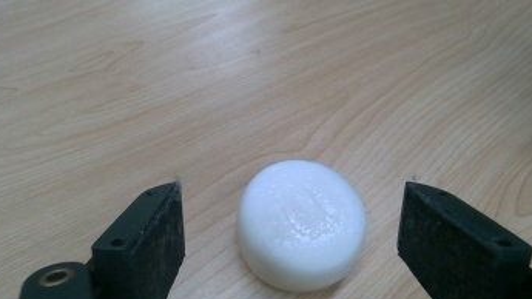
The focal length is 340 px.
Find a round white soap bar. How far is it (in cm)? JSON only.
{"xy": [303, 219], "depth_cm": 15.8}
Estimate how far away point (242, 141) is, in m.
0.227
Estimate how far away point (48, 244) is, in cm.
18.4
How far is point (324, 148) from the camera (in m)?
0.227
